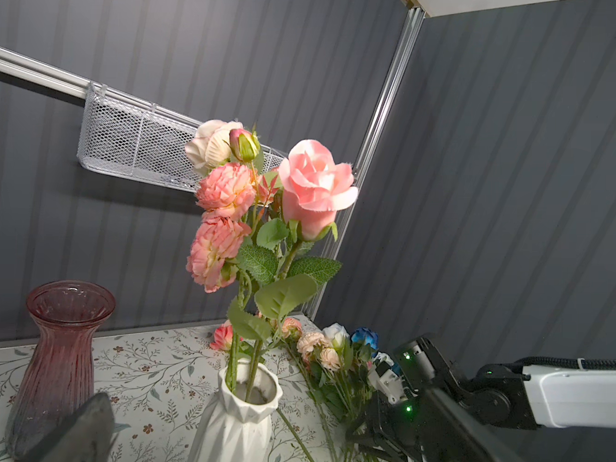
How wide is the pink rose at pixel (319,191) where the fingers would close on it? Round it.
2in
